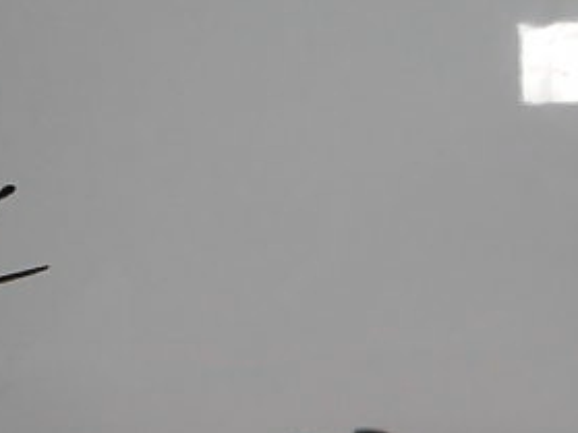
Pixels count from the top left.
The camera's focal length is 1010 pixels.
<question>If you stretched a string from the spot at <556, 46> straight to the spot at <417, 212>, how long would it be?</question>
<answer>6.7 centimetres</answer>
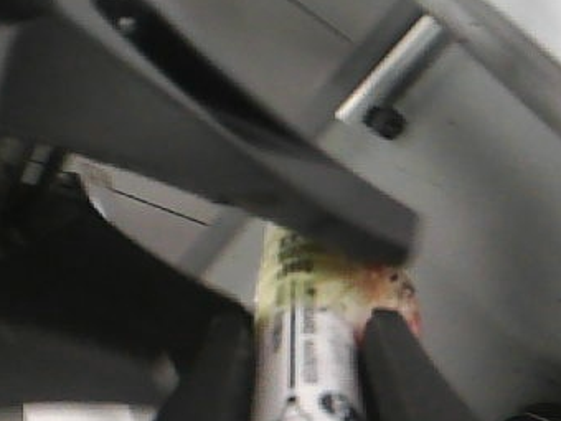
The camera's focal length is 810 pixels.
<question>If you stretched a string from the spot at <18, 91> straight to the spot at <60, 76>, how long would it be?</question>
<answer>0.7 centimetres</answer>
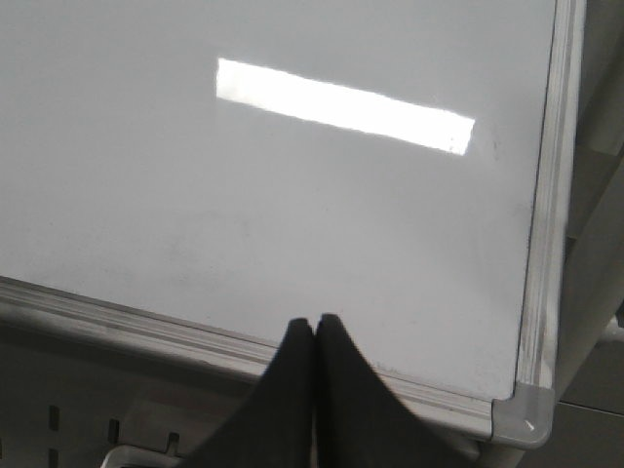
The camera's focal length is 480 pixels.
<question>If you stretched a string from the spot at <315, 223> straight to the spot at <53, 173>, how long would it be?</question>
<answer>13.9 centimetres</answer>
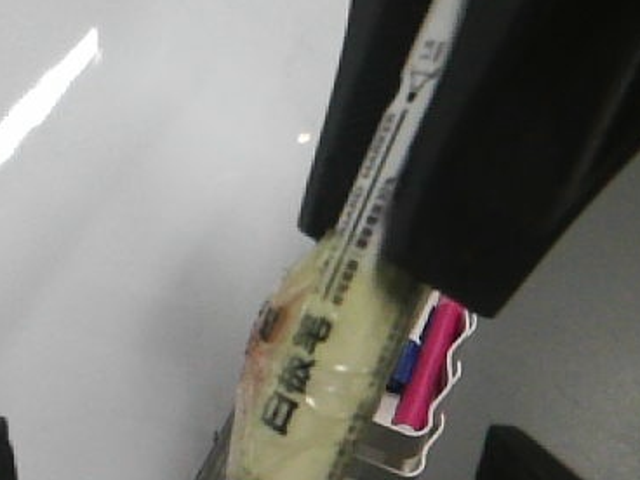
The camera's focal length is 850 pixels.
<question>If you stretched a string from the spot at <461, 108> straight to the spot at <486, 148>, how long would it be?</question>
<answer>0.7 centimetres</answer>
